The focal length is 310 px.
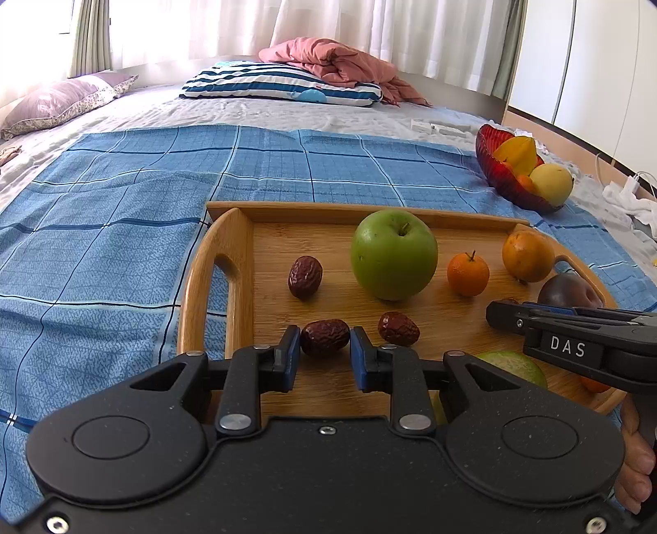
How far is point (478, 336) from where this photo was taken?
19.7 centimetres

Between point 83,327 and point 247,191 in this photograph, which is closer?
point 83,327

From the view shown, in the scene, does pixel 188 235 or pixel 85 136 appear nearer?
pixel 188 235

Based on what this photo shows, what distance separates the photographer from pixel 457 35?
127.7 cm

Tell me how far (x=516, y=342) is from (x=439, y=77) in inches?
67.98

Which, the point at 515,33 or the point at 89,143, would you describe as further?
the point at 515,33

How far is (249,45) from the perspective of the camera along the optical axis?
1.192 metres

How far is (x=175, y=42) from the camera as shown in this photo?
110.2cm

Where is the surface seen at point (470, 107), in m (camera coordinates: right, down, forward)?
(0.881, -0.934, 1.566)

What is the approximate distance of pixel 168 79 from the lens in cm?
121.5

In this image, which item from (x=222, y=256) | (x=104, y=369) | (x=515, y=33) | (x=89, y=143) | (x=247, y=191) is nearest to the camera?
(x=104, y=369)

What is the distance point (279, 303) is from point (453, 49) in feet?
5.987

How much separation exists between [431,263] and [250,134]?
1.319 feet

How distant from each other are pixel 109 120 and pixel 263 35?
0.932 m

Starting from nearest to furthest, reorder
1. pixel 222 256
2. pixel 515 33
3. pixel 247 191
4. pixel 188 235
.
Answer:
pixel 222 256 < pixel 188 235 < pixel 247 191 < pixel 515 33

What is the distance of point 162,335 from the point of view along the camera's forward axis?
163 millimetres

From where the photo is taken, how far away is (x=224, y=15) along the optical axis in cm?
107.9

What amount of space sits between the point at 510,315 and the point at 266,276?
173 millimetres

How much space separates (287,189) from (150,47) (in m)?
1.489

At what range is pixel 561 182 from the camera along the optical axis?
0.406 metres

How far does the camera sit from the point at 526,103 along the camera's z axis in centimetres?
123.1

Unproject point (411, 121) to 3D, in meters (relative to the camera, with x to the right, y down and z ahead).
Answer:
(0.260, -0.426, 0.856)

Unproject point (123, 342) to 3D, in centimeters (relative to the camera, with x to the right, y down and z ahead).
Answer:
(-12.8, 5.2, 15.7)
